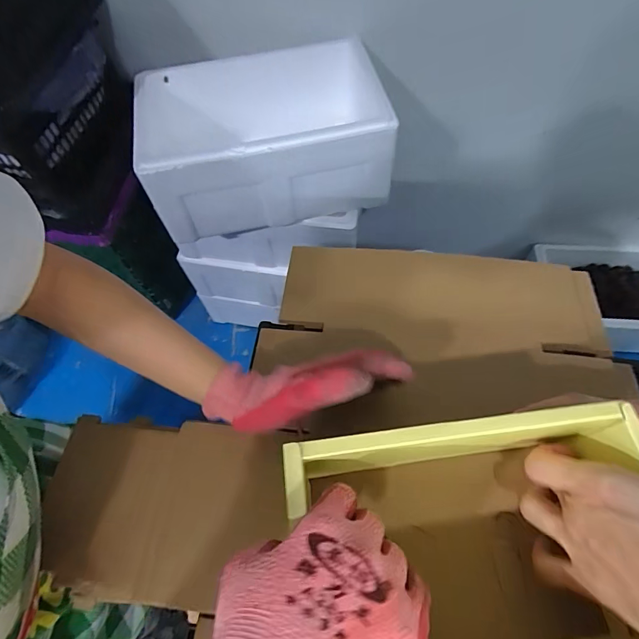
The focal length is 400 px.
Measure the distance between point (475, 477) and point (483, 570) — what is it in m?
0.066

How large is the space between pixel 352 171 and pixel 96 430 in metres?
0.616

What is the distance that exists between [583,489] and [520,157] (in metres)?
1.166

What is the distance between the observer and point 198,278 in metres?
1.204

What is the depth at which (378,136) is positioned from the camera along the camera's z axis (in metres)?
0.694

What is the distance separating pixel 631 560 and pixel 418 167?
119.0cm

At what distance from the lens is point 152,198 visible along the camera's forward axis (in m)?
0.755

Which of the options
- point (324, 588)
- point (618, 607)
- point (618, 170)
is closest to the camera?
point (324, 588)

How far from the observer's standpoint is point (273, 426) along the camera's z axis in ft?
0.960

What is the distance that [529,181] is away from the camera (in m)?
1.223

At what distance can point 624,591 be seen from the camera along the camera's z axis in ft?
0.692

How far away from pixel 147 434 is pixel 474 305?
0.342 metres

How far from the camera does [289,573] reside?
0.568 ft

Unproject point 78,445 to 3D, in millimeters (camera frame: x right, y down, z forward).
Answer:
(-223, 117, 366)

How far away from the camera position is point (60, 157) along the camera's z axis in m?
0.849

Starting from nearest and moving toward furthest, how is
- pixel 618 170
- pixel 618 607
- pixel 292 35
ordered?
pixel 618 607 → pixel 292 35 → pixel 618 170

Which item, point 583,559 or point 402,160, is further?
point 402,160

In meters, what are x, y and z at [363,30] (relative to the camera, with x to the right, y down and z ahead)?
(0.085, -0.566, 0.775)

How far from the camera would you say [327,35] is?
2.754 feet

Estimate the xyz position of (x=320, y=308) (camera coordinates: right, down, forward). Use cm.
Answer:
(0.1, -1.2, 42.5)

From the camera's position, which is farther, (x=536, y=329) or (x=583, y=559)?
(x=536, y=329)

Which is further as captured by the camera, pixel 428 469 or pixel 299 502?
pixel 428 469

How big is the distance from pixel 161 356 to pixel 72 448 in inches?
5.72
